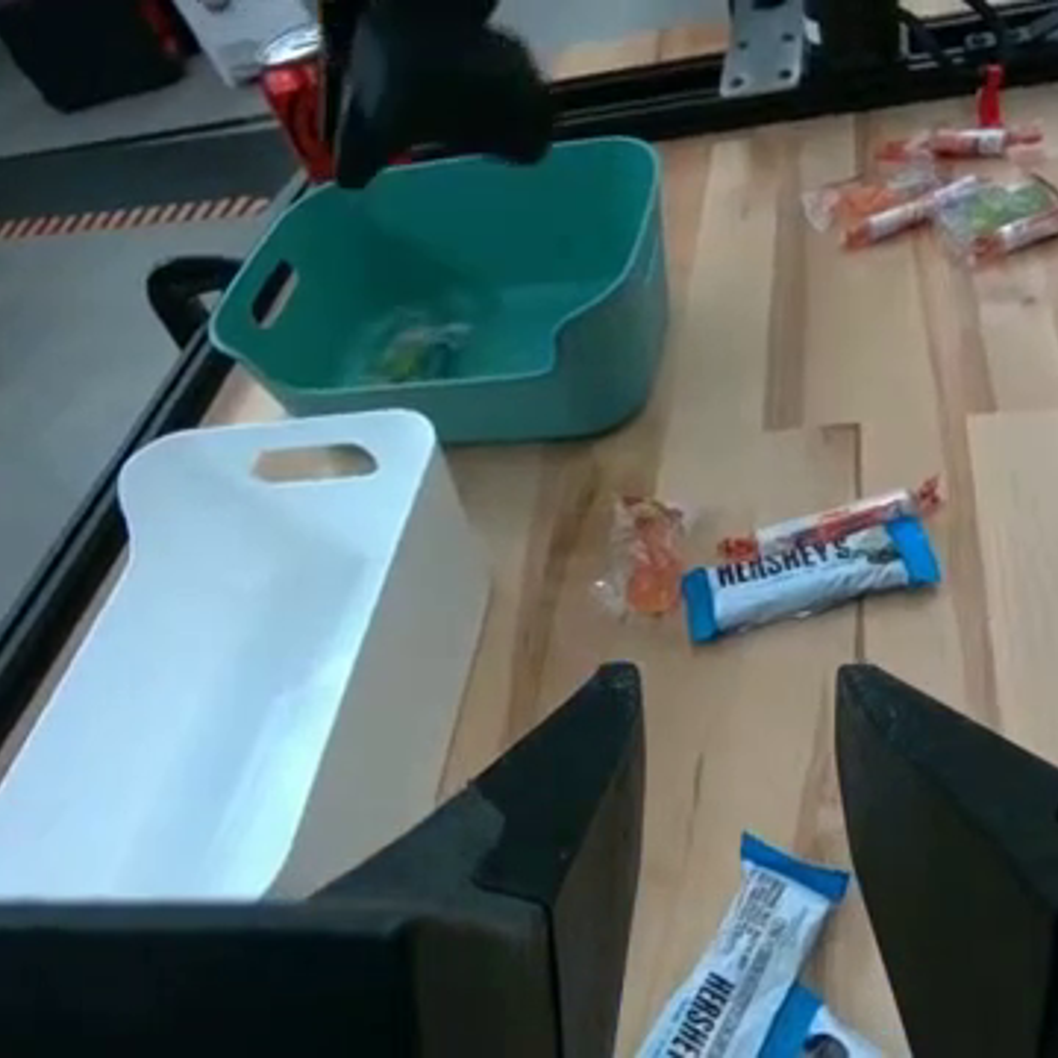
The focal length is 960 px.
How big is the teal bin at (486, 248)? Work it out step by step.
True size ≈ 21.2 cm
Edges: (217, 312), (665, 283)
Apparent size = √((665 − 217)² + (312 − 283)²) = 449 px
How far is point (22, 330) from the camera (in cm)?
253.0
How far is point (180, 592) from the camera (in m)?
0.389
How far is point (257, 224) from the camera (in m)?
2.610
